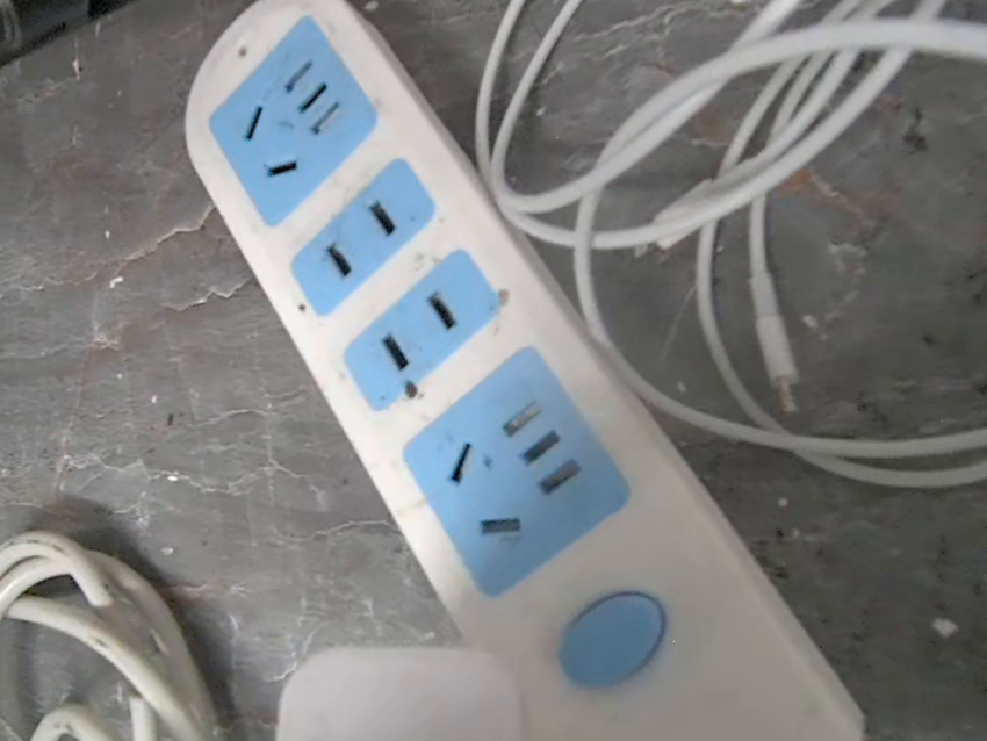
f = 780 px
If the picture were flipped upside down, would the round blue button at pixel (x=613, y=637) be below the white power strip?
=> no
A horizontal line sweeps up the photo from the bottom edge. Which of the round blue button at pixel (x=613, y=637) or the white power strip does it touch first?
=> the round blue button
